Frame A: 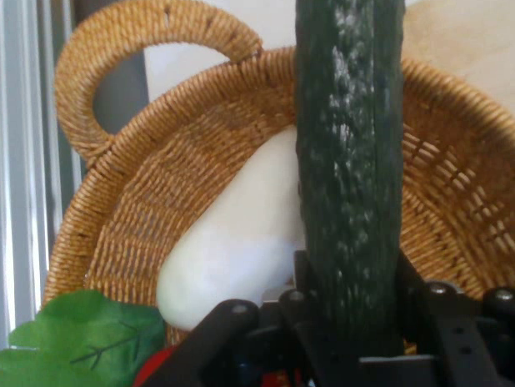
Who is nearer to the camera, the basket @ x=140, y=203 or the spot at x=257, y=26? The basket @ x=140, y=203.
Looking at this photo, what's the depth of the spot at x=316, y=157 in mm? 146 mm.
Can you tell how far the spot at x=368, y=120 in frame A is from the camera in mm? 140 mm.
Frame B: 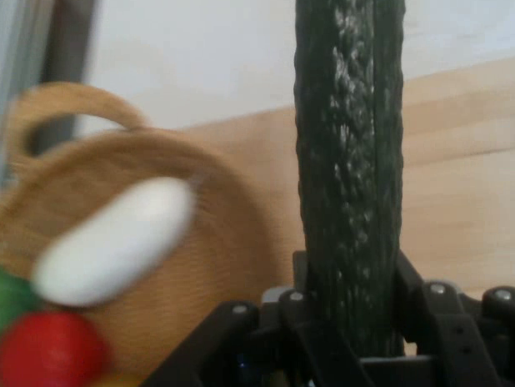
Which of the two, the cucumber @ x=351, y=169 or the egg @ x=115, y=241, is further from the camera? The egg.
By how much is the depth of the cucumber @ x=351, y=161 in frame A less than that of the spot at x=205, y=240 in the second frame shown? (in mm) 257 mm.
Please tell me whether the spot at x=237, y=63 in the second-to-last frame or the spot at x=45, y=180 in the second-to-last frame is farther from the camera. The spot at x=45, y=180 in the second-to-last frame.
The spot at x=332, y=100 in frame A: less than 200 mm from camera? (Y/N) Y.
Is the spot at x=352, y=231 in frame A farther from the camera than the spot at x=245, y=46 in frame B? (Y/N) N.
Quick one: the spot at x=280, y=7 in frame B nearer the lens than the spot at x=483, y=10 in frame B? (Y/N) N.
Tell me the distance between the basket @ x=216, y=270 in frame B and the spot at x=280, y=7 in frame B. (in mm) 243 mm.
